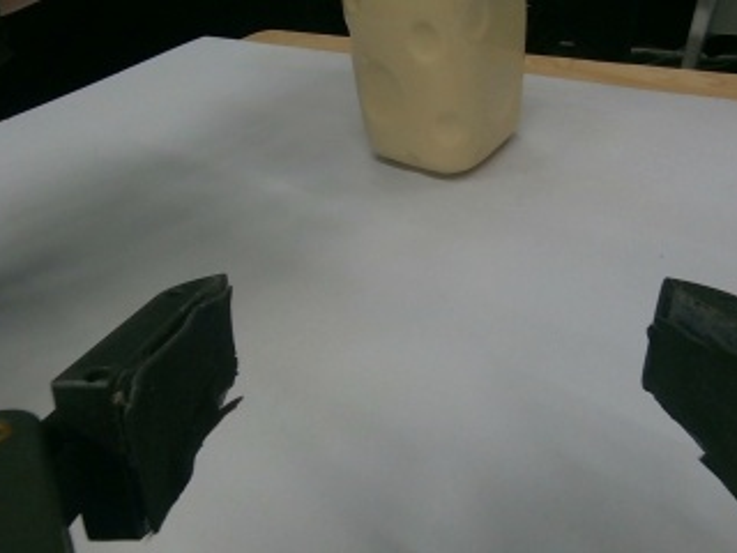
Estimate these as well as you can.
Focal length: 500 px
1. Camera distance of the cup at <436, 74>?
0.256 metres
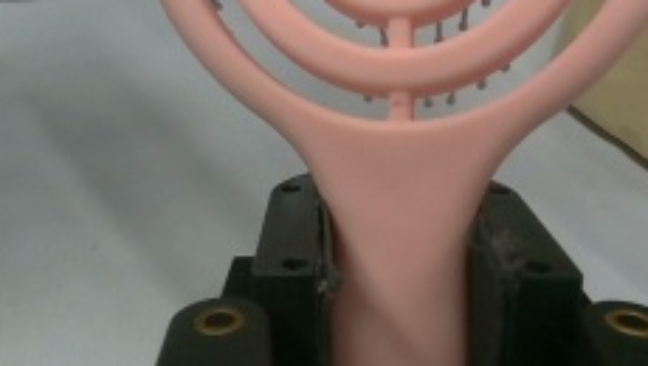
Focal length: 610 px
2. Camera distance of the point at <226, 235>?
0.218 metres
